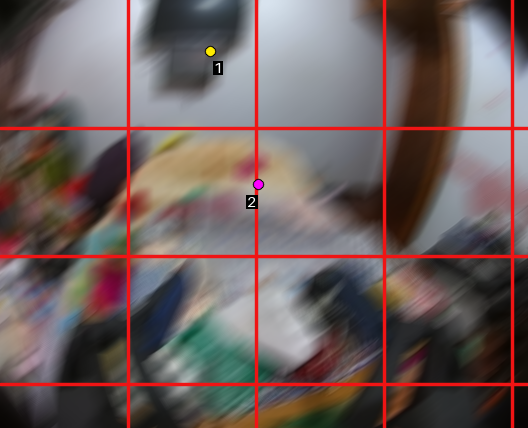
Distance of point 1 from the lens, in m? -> 1.020 metres or so.
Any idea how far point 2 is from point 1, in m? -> It's about 1.107 metres.
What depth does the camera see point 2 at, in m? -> 0.708 metres from the camera.
